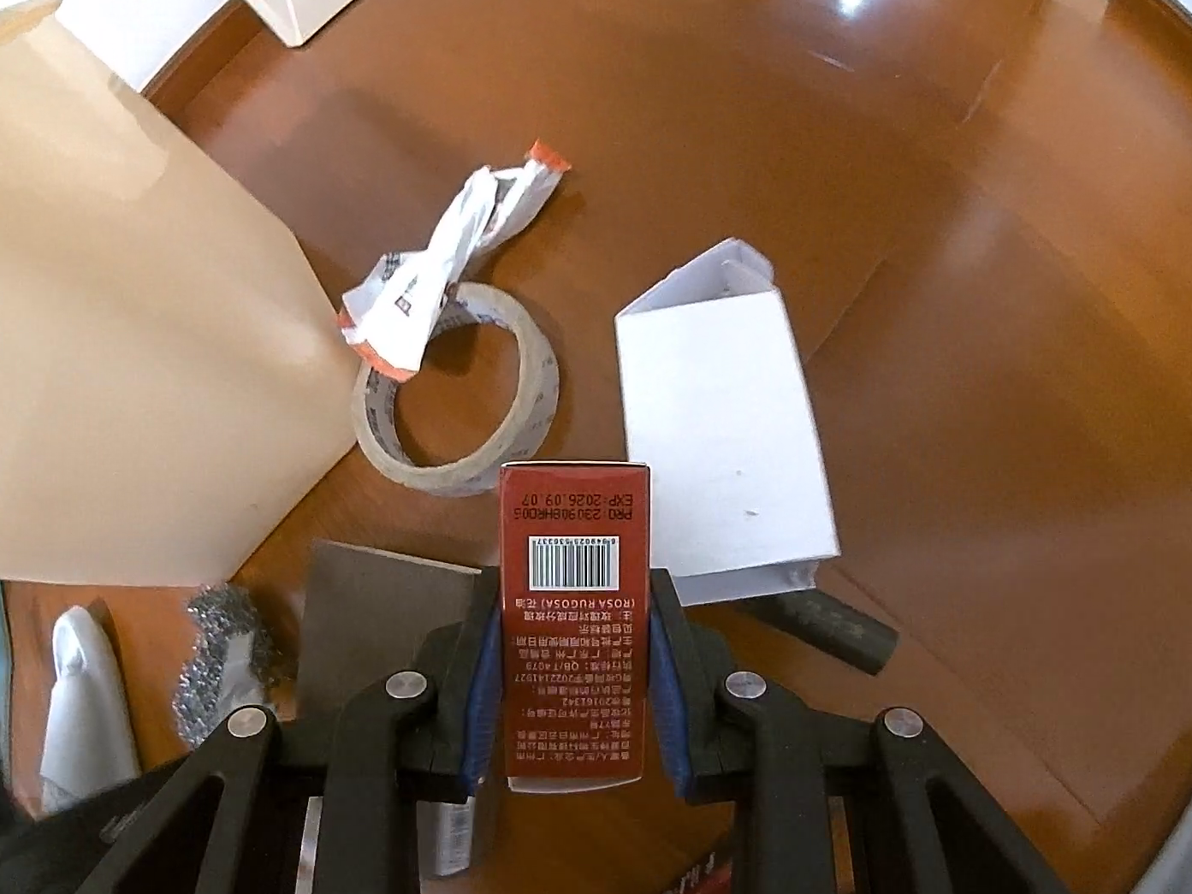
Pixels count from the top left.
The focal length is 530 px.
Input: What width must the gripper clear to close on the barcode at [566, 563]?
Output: ~1.1 cm
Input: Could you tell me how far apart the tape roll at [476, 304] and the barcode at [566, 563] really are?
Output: ~16.8 cm
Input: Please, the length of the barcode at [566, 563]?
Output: ~1.8 cm
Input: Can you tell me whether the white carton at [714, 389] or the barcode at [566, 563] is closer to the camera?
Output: The barcode
